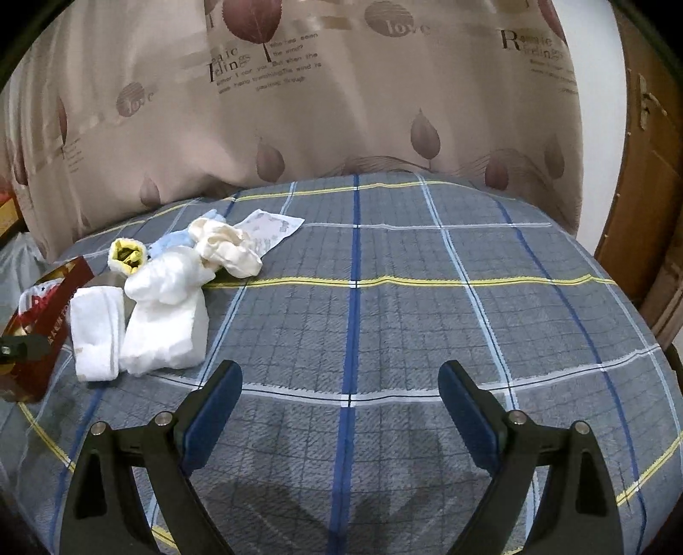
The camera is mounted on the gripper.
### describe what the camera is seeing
Two black gripper fingers reach over a blue-grey checked cloth surface with a pile of white and other cloth items and a dark reddish box on the left, a printed curtain behind, and a brown door at the right.

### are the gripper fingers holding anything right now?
No, there's nothing between the fingers.

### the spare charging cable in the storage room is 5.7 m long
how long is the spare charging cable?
The spare charging cable is 5.7 m long.

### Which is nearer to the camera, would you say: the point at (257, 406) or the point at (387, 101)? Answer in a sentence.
Comparing the point at (257, 406) and the point at (387, 101), the smaller distance from the camera belongs to the point at (257, 406).

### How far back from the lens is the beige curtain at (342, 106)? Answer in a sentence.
The distance from the camera to the beige curtain at (342, 106) is 32.6 cm.

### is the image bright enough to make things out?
Yes, it's lit well enough to see things clearly.

